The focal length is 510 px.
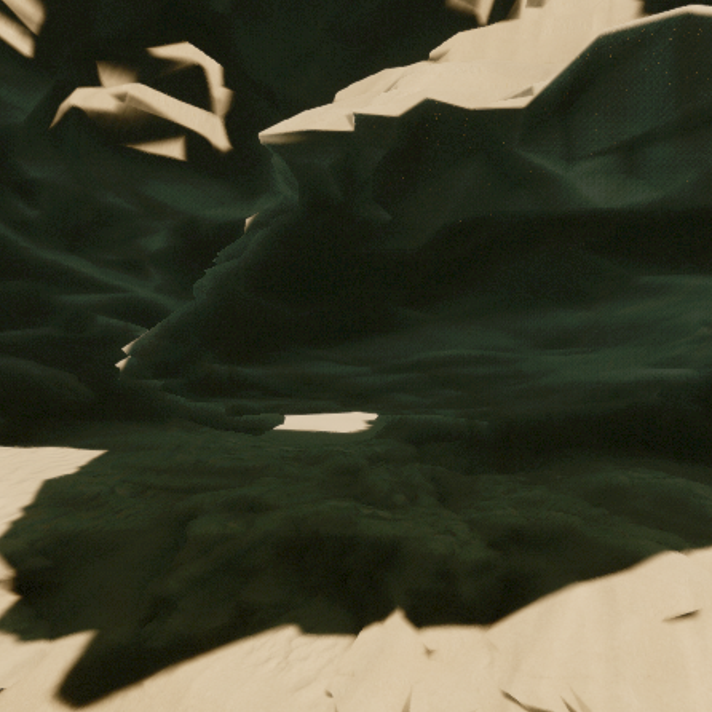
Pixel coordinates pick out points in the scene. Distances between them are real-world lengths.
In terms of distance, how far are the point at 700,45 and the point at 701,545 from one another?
6.80 meters

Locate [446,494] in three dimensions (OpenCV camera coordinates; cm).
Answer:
(193, 283, 1078)

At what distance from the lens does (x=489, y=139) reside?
13.2 feet

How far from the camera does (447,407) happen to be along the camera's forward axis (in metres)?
11.7

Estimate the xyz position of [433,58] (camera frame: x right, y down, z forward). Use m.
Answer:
(1.36, -5.22, 8.40)

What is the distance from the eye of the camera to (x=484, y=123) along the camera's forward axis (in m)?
3.89

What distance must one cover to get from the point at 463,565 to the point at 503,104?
5.86 m

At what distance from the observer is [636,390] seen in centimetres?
1210

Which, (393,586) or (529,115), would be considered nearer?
(529,115)

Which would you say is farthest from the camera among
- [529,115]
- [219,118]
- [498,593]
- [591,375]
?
[591,375]

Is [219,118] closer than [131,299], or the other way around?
[219,118]

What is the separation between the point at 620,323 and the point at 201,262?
9.72 meters

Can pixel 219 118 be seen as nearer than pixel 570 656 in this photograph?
No

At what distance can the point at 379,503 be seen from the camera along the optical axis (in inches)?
386

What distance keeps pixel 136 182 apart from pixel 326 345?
6.77 meters

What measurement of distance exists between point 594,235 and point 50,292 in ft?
51.8

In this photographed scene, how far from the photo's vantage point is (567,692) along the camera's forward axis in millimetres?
5321

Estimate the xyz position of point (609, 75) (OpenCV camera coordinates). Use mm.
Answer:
(1705, -1889, 3118)

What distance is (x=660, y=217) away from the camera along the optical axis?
4.88 m

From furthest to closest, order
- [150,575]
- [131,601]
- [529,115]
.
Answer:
[150,575] → [131,601] → [529,115]

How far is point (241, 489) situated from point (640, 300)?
7580 mm

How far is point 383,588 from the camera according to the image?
23.4 ft

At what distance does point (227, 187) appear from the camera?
35.5 feet
